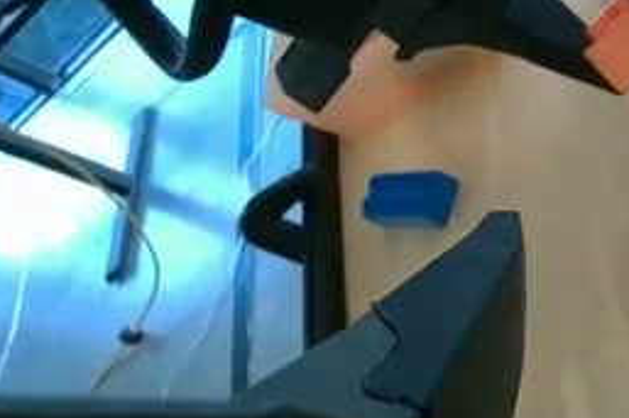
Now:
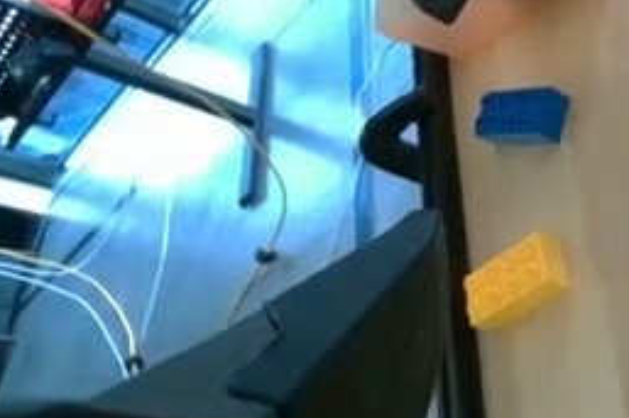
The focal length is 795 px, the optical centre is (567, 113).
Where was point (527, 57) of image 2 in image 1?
[417, 140]
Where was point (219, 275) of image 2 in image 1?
[75, 356]
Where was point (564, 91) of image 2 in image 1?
[453, 176]
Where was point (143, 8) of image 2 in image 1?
[12, 65]
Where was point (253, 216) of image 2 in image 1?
[120, 292]
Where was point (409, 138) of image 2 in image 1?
[294, 217]
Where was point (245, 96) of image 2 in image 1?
[122, 163]
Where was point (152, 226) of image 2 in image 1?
[2, 302]
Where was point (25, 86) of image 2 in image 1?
out of view
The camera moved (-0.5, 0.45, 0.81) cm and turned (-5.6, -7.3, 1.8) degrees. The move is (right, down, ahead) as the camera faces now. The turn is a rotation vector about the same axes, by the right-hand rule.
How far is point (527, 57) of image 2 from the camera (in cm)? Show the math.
Match in image 1: (417, 140)
Lens distortion: small
With the camera's turn undone = (417, 140) rotated by (5.6, 7.3, -1.8) degrees = (520, 65)
Parallax in y = 65 - 57 = 8 px, too small to triangulate
Estimated depth ≈ 56.8 cm
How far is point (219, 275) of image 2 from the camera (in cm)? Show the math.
Match in image 1: (75, 356)
Lens distortion: too large to triangulate
Estimated depth ≈ 281.3 cm
